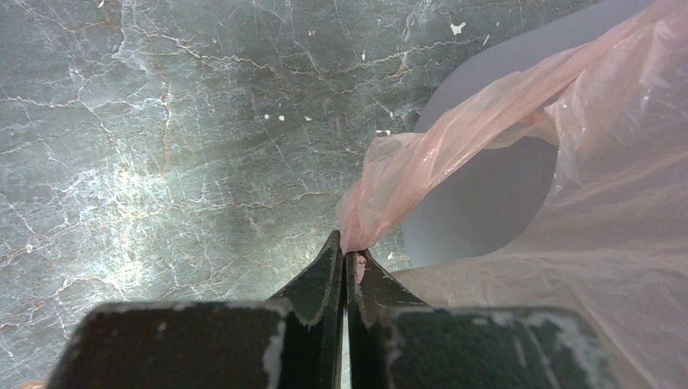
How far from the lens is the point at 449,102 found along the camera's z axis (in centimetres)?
19.9

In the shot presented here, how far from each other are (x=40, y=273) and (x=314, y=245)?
4.83 inches

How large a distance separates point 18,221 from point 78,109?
0.172 feet

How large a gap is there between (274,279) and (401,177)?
0.089 meters

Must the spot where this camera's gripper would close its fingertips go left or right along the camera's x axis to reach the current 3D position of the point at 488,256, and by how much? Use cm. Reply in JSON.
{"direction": "right", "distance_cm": 8.5}

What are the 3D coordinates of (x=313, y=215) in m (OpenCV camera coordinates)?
(-0.020, 0.011, 0.192)

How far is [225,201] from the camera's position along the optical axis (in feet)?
0.568

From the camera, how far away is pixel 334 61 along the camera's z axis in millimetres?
182

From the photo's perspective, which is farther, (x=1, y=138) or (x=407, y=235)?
(x=407, y=235)

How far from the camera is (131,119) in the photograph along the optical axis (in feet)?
0.501

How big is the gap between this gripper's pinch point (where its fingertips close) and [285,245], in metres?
0.052

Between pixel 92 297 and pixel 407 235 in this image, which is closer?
pixel 92 297

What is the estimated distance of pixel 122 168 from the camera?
0.154 metres

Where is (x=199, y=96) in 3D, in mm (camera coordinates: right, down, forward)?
(-69, -46, 161)

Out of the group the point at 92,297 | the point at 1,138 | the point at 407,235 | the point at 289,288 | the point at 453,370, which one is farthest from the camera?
the point at 407,235

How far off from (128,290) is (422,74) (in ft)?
0.622

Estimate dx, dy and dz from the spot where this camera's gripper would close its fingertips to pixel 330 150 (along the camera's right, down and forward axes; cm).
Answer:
(-0.8, -4.3, 4.0)

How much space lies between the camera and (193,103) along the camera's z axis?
0.161 metres

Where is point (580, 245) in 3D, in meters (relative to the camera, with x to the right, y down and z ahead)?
(0.139, 0.030, 0.209)

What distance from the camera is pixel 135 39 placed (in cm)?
14.8

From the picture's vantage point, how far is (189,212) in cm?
16.8

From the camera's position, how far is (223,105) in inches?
6.52

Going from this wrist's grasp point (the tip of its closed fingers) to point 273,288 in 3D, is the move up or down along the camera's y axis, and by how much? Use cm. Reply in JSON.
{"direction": "down", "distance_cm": 3.2}

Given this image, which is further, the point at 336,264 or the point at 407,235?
the point at 407,235

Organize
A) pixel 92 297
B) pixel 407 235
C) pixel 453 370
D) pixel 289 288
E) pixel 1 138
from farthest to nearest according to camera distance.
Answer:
pixel 407 235 → pixel 92 297 → pixel 1 138 → pixel 289 288 → pixel 453 370

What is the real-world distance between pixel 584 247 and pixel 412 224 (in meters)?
0.104

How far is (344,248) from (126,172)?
107 millimetres
